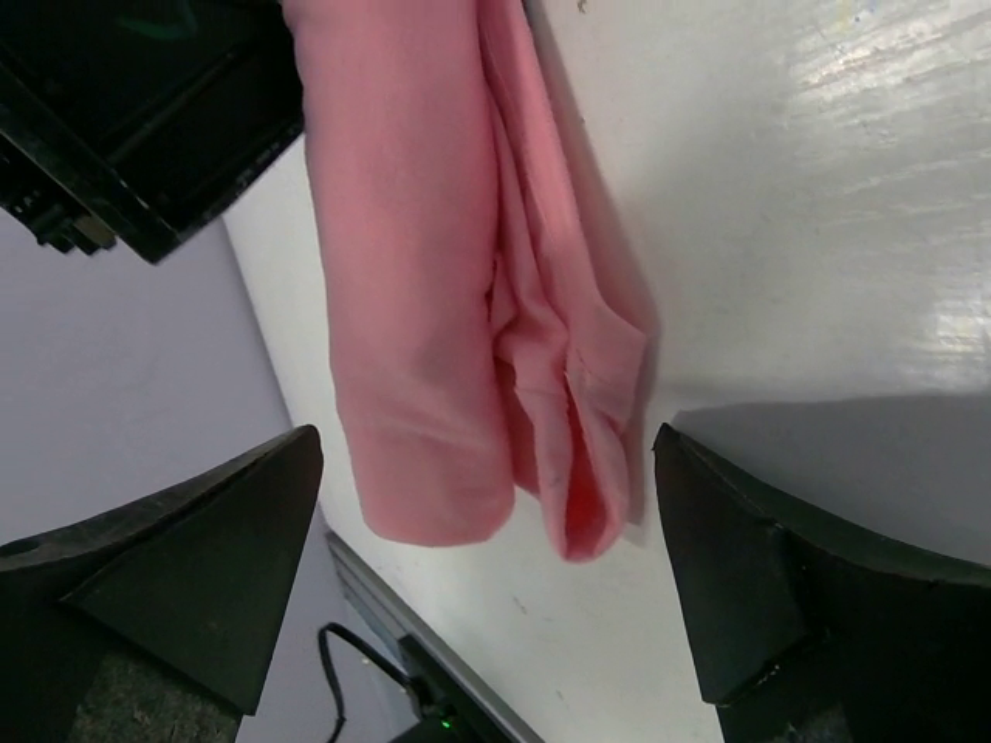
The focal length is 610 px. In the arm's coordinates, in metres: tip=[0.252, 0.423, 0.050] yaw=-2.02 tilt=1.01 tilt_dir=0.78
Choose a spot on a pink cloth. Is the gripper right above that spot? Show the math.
Pink cloth: pixel (486, 367)
Where the gripper would land: (553, 415)
Offset right in the picture ≈ -0.022 m
Offset up in the picture ≈ 0.005 m
Picture right, in the arm's axes = (cos(yaw), sin(yaw)) = (cos(-2.02), sin(-2.02)) = (-0.434, -0.901)
Picture up, in the arm's axes = (-sin(yaw), cos(yaw)) = (0.901, -0.434)
Move = offset right × picture right + offset up × picture up = -0.022 × (-0.434, -0.901) + 0.005 × (0.901, -0.434) = (0.014, 0.018) m
Goal = tip + move = (0.252, 0.423) + (0.014, 0.018) = (0.266, 0.441) m
Distance to move = √(0.014² + 0.018²) = 0.023 m
Lined up (within 0.02 m)? 0.023 ≥ 0.02, so no
